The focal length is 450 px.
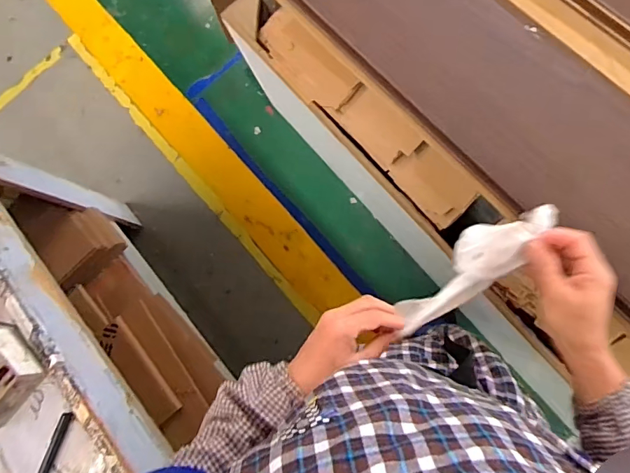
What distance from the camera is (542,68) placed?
0.632 m

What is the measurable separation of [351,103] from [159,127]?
3.049 feet

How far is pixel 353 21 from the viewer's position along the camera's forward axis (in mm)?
702

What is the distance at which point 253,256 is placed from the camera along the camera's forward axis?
4.878 feet

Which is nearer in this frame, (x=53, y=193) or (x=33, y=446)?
(x=33, y=446)

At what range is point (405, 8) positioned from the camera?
0.690 m

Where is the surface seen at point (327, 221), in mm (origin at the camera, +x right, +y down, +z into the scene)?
(44, -52, 1500)

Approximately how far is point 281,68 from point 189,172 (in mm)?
666

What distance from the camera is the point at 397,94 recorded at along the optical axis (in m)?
0.693

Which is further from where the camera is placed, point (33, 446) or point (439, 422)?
point (33, 446)

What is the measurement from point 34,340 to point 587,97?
2.879ft

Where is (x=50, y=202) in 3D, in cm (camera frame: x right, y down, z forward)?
(-66.5, -8.8, 113.7)

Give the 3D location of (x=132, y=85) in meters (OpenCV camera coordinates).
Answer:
(-0.685, -0.571, 1.673)

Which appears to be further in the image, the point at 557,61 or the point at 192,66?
the point at 192,66

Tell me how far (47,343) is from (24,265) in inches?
6.82

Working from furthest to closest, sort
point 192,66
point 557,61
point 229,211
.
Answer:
1. point 192,66
2. point 229,211
3. point 557,61

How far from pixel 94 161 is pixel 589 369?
1.607 meters

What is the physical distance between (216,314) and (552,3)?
119.8 cm

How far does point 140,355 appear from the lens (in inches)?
41.23

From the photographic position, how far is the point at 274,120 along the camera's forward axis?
5.147 ft

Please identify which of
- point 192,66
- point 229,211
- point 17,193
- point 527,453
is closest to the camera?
point 527,453

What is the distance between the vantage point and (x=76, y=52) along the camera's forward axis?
171.6 centimetres

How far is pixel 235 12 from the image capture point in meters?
1.075
